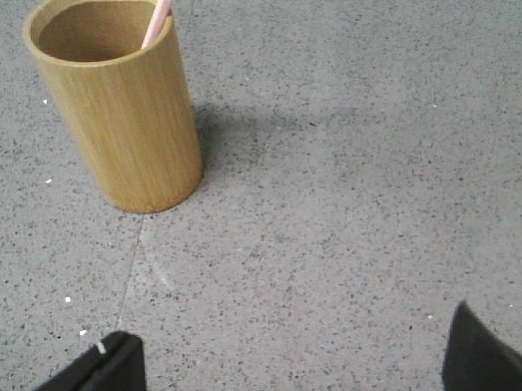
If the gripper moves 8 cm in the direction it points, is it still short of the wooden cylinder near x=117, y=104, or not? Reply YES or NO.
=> YES
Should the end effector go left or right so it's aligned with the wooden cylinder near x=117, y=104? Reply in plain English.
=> With respect to the fingers, the wooden cylinder near x=117, y=104 is located on the left.
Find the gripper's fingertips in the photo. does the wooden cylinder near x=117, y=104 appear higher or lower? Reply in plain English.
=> The wooden cylinder near x=117, y=104 is higher in the photo.
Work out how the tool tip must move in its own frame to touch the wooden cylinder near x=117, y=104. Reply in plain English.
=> In the gripper's own frame, the offset from the fingertips to the wooden cylinder near x=117, y=104 is 9.7 cm to the left, 3.8 cm up and 18.7 cm forward.
